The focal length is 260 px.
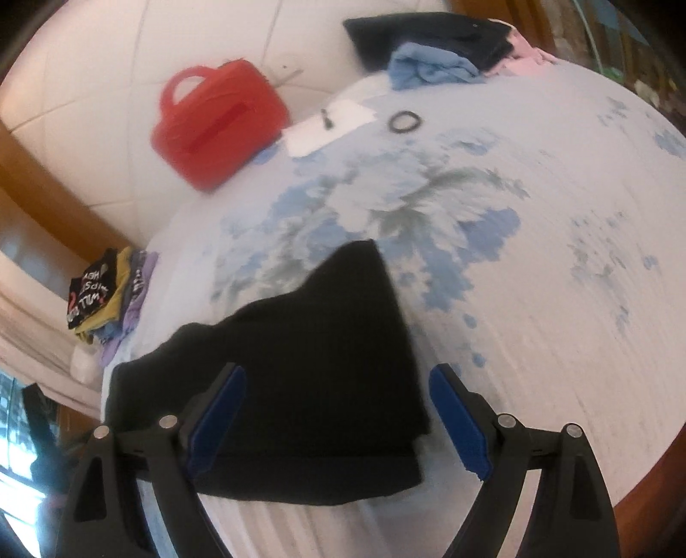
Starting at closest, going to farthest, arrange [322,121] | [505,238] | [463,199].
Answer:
1. [505,238]
2. [463,199]
3. [322,121]

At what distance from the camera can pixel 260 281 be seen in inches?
12.09

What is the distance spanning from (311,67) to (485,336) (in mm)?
853

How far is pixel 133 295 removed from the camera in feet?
1.651

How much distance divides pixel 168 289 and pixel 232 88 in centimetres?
44.0

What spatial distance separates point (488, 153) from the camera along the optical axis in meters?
0.234

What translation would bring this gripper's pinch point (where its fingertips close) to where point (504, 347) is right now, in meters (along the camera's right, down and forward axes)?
(0.113, 0.001, 0.024)

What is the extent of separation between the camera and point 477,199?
0.217m

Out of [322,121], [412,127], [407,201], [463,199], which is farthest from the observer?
[322,121]

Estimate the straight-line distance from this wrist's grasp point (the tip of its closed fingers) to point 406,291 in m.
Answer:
0.105

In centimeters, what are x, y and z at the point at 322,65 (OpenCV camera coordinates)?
(-4.7, -69.7, 59.2)

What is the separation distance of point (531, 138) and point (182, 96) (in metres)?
0.695

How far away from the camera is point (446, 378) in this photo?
9.5 cm

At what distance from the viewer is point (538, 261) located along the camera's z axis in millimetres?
164

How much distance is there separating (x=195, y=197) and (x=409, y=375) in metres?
0.746

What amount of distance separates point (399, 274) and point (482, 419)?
0.531 feet

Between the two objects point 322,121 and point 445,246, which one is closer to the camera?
point 445,246

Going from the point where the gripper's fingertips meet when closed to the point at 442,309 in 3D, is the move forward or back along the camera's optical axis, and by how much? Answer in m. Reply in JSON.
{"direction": "forward", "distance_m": 0.060}

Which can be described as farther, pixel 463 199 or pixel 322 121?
pixel 322 121

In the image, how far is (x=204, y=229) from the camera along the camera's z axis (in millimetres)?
485

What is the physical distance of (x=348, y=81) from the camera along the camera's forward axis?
652 millimetres

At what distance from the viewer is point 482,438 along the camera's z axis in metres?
0.062

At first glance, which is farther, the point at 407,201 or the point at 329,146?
the point at 329,146

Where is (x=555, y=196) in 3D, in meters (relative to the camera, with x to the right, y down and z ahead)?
(0.204, -0.091, 0.175)

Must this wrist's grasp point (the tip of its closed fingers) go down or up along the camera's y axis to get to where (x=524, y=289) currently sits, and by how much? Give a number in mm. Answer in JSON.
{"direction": "up", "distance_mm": 39}

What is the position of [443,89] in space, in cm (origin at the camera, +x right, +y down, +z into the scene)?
(19.0, -36.9, 34.7)

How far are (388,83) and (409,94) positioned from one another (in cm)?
12.1
